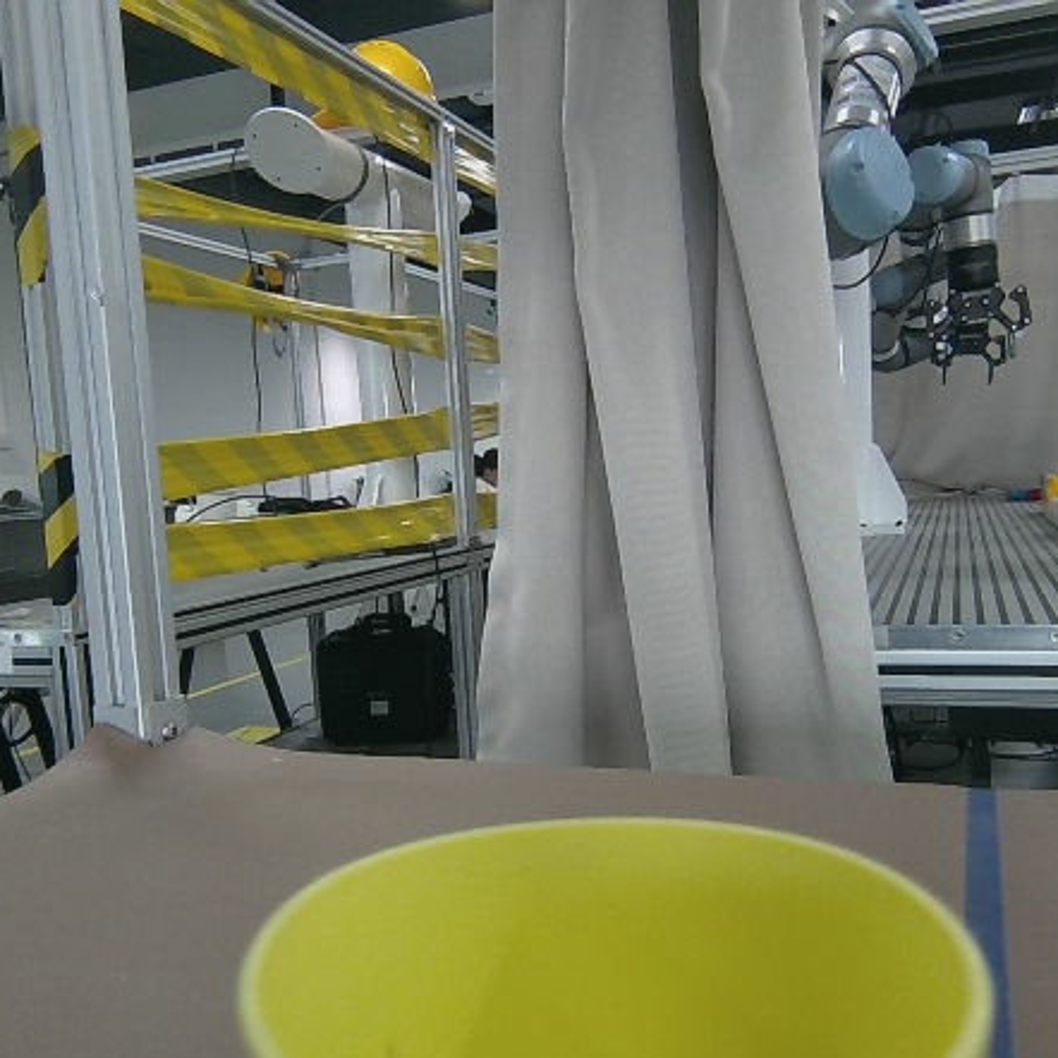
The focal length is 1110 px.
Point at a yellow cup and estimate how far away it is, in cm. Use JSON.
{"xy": [590, 982], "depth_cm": 15.4}
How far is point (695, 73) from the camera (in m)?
0.977
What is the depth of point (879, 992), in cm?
12.9
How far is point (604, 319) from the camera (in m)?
0.966
